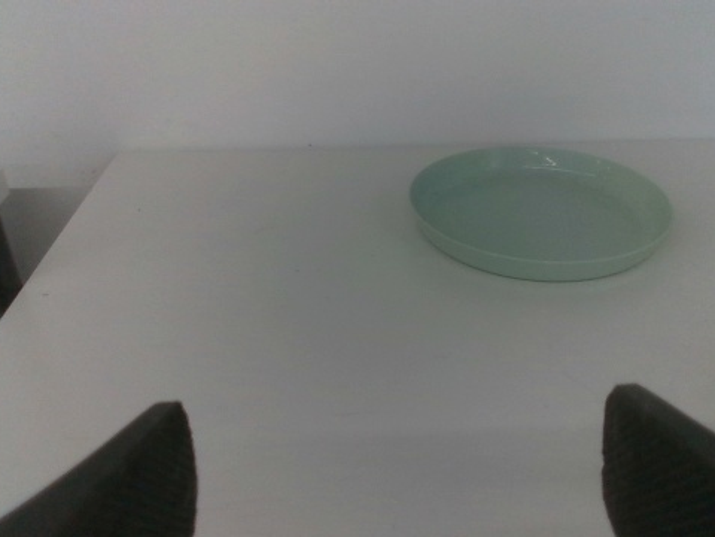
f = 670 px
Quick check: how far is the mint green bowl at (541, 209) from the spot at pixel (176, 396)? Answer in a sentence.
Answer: The direct distance between the mint green bowl at (541, 209) and the spot at pixel (176, 396) works out to 302 mm.
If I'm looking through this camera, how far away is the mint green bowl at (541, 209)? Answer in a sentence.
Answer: The distance from the camera to the mint green bowl at (541, 209) is 509 mm.
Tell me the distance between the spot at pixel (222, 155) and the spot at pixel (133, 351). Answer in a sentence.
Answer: The distance of the spot at pixel (222, 155) from the spot at pixel (133, 351) is about 282 mm.
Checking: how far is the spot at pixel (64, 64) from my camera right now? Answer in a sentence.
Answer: The distance from the camera to the spot at pixel (64, 64) comes out to 596 mm.
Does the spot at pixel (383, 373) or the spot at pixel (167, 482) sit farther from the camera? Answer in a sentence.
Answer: Comparing how far the spot at pixel (383, 373) and the spot at pixel (167, 482) are from the camera, the farther is the spot at pixel (383, 373).
